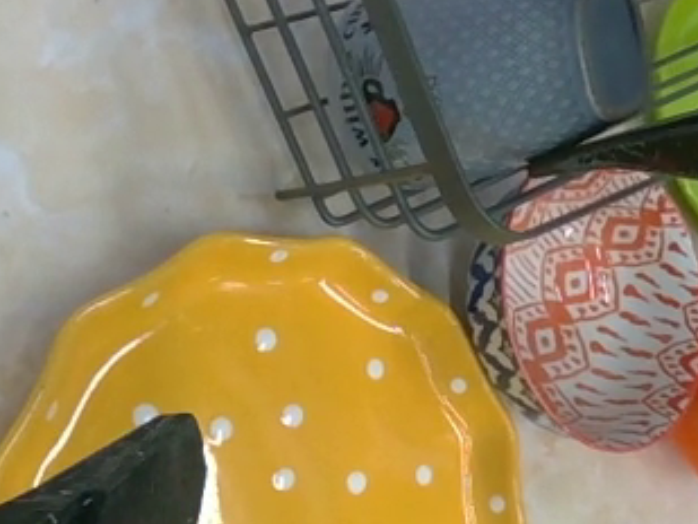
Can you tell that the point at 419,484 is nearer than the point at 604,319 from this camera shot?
Yes

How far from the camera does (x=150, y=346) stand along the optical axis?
12.17 inches

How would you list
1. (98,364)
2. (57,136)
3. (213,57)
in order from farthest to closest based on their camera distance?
(213,57), (57,136), (98,364)

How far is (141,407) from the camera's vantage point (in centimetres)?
30.5

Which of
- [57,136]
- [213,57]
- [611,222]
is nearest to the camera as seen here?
[57,136]

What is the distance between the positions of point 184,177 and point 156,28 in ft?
0.17

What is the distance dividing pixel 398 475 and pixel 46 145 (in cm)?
16.3

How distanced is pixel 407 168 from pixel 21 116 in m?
0.12

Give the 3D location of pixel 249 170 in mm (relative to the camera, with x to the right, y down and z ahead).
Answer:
(-34, -32, 352)

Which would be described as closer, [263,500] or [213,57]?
[263,500]

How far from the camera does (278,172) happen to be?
1.180ft

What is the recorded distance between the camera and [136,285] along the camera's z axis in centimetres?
29.7

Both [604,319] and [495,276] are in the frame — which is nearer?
[495,276]

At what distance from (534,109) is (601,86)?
2.3cm

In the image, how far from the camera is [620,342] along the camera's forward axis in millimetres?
411

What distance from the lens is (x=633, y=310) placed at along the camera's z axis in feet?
1.35

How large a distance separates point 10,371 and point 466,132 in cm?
15.1

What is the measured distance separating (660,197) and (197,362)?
0.660 ft

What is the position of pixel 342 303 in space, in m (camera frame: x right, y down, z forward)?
(-0.002, 0.015, 0.348)

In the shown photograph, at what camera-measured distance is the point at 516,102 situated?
11.01 inches

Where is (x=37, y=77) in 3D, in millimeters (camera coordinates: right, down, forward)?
(-95, -57, 317)

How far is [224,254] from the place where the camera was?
0.32 m

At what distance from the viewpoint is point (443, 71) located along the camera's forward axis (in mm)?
274
